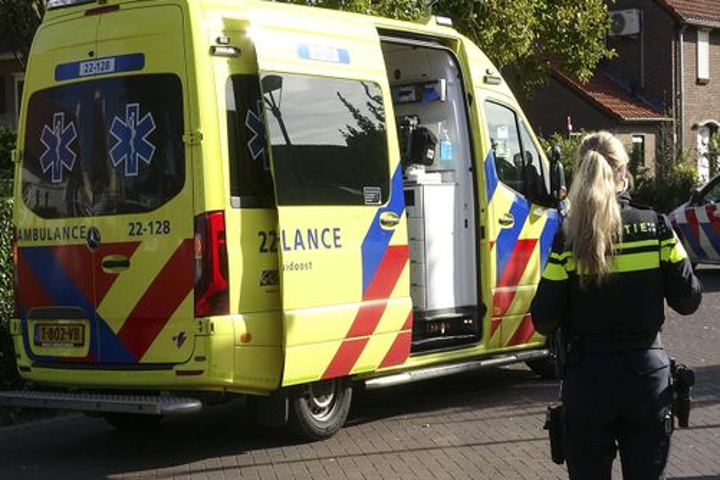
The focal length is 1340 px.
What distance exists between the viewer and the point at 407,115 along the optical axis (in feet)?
34.9

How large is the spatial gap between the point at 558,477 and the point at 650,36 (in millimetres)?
35238

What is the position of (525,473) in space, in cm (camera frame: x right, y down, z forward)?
(100, 141, 813)

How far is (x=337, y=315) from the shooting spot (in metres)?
8.93

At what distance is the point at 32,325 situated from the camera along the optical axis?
29.6 feet

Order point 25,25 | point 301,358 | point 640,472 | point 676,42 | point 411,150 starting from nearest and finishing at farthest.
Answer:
point 640,472
point 301,358
point 411,150
point 25,25
point 676,42

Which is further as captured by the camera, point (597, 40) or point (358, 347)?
point (597, 40)

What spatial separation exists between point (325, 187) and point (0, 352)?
9.99ft

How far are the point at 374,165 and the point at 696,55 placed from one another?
113 ft

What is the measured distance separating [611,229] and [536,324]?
1.52 ft

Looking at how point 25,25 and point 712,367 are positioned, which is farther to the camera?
point 25,25

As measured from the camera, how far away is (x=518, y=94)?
2689cm

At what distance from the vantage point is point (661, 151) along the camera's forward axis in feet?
96.9

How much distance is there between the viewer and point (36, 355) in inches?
355

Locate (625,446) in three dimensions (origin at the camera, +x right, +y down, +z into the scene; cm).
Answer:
(98, 76, 499)

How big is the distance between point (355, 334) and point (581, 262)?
4253mm

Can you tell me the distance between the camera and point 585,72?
23643 millimetres

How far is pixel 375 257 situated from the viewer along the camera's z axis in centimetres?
932

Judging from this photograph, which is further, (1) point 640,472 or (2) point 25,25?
(2) point 25,25

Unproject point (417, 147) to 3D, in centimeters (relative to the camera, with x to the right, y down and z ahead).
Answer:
(44, -71, 1028)

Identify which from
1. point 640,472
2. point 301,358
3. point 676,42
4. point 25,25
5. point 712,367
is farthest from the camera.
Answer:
point 676,42

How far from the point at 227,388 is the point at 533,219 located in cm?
369

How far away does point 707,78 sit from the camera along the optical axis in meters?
42.3
